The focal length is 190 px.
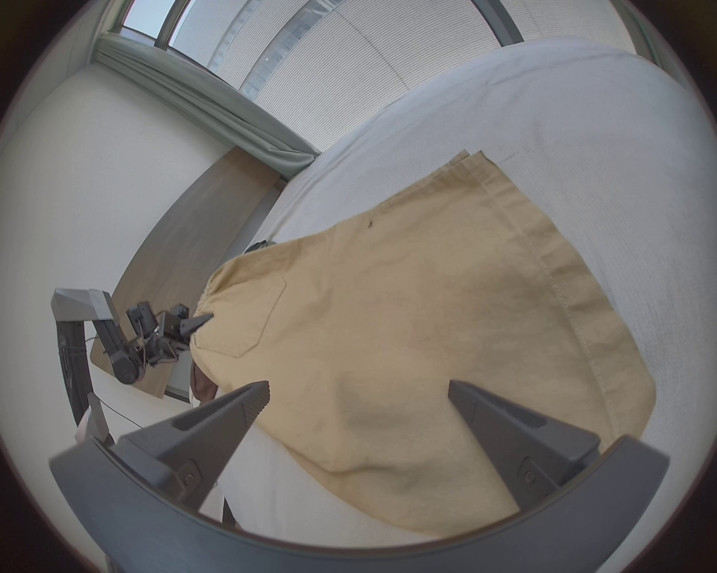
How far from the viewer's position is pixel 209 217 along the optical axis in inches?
33.27

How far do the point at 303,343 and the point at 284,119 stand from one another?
1344mm

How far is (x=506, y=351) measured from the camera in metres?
0.084

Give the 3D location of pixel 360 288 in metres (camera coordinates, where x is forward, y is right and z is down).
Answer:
(0.167, 0.003, 0.001)

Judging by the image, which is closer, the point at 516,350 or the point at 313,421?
the point at 516,350

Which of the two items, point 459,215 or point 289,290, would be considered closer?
point 459,215

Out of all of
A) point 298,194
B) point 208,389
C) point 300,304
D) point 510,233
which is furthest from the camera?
point 298,194

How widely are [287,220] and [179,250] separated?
0.643 metres

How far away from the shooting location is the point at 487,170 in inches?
5.21

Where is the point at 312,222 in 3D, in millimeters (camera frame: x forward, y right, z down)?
(395, -94, -138)

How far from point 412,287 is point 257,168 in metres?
1.422

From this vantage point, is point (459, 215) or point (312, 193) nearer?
point (459, 215)

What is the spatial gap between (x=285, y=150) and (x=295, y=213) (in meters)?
0.803

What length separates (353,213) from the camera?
0.280 m

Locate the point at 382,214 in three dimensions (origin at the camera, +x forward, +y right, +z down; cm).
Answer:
(20.5, 2.8, -8.0)

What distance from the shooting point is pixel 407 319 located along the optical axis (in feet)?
0.407

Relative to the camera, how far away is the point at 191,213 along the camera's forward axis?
2.547ft

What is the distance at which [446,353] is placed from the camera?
9.8 centimetres

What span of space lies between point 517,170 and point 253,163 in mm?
1452

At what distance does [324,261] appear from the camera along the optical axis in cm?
21.7

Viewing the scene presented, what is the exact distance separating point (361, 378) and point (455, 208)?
0.482 feet

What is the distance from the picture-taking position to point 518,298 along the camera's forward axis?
8.8 centimetres

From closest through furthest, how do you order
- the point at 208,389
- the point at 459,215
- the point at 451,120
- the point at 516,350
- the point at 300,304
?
1. the point at 516,350
2. the point at 459,215
3. the point at 300,304
4. the point at 451,120
5. the point at 208,389
